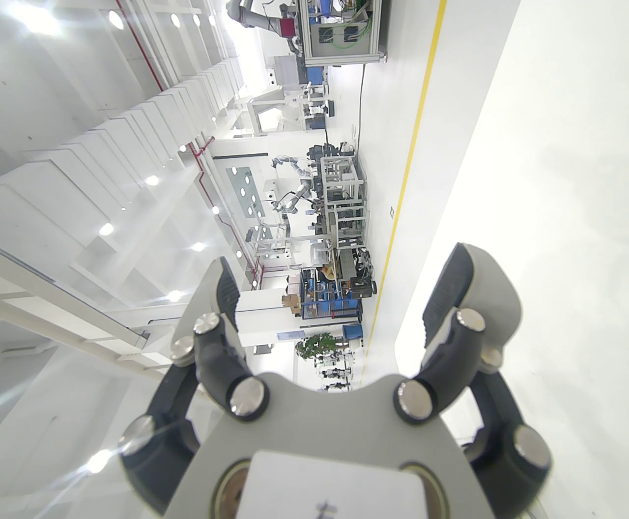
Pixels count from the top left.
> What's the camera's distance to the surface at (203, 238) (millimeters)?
About 6000 mm from the camera.
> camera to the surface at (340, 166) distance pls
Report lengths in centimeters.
Approximately 416.3 cm.
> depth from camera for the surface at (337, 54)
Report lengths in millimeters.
Approximately 2372 mm.
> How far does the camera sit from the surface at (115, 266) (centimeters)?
Depth: 378.9 cm.
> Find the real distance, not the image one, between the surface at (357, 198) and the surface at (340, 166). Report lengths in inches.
28.9 in or so.
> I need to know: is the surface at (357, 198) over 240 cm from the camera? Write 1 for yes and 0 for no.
1
